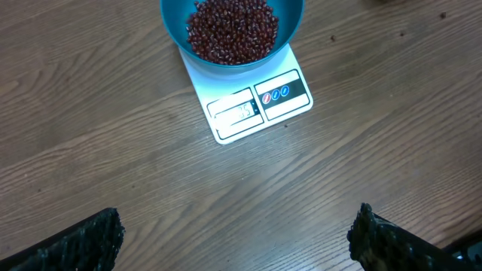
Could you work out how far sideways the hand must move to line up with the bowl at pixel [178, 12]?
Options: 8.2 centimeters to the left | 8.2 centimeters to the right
8.2 centimeters to the left
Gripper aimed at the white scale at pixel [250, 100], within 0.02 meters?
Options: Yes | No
No
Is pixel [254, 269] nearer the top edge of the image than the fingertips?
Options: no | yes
no
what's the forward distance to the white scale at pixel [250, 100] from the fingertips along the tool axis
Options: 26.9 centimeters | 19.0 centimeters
26.9 centimeters
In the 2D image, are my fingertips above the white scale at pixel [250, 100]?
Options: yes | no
no
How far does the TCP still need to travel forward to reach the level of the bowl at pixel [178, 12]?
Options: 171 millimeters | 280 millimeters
280 millimeters
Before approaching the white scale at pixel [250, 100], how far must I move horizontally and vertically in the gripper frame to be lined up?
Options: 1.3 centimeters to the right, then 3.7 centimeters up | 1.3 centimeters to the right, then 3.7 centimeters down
1.3 centimeters to the right, then 3.7 centimeters down
